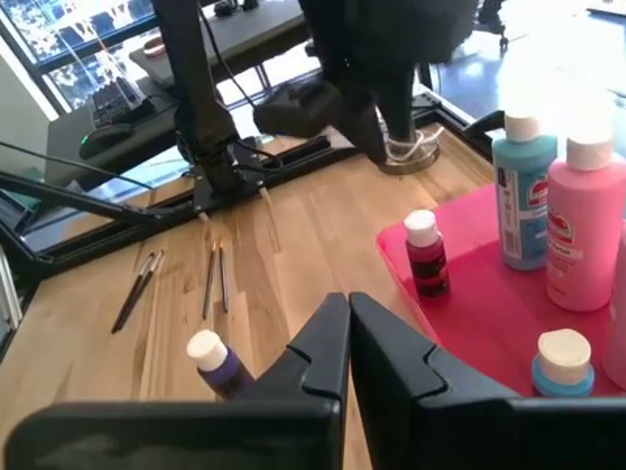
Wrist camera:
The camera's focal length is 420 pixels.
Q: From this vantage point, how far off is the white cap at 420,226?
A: 363 mm
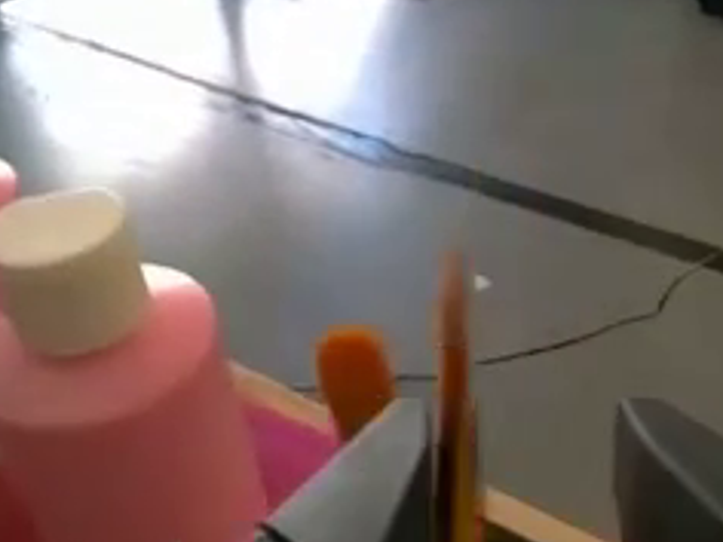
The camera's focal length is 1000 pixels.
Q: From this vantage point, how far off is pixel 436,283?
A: 1829 mm
